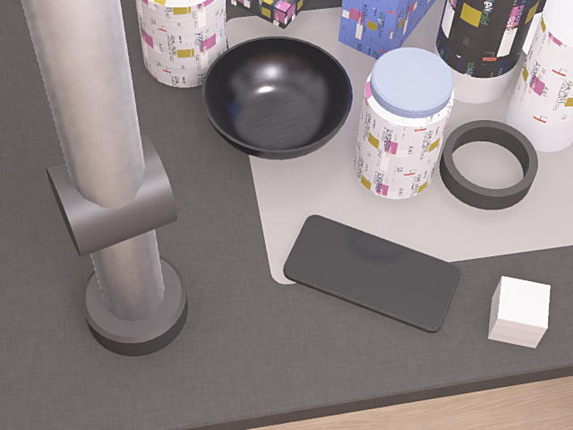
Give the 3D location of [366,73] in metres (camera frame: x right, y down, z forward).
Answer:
(0.086, -0.153, 1.013)

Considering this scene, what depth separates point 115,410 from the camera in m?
0.799

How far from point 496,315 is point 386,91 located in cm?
21.7

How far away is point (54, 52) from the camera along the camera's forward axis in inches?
20.59

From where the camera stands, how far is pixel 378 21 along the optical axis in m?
0.979

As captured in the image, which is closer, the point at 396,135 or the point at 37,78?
the point at 396,135

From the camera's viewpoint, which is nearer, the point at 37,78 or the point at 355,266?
the point at 355,266

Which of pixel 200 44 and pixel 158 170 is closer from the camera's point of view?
pixel 158 170

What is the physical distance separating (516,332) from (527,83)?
248 mm

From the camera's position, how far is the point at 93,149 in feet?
1.963

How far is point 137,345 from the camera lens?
0.804m

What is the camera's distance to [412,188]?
0.907 meters

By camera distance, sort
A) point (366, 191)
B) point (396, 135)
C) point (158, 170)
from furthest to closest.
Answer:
point (366, 191)
point (396, 135)
point (158, 170)

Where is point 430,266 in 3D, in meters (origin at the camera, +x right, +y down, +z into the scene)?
(0.134, 0.048, 0.876)

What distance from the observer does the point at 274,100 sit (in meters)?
0.983

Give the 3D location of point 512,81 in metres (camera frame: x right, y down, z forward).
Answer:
(0.243, -0.143, 1.013)

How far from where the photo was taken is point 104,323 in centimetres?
80.4

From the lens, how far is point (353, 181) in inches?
36.83

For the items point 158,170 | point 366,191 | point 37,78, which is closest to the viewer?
point 158,170

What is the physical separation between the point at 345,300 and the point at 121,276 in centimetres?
22.1

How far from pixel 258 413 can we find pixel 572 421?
1.166 meters

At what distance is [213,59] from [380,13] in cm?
17.8

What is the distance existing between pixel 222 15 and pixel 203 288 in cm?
27.7
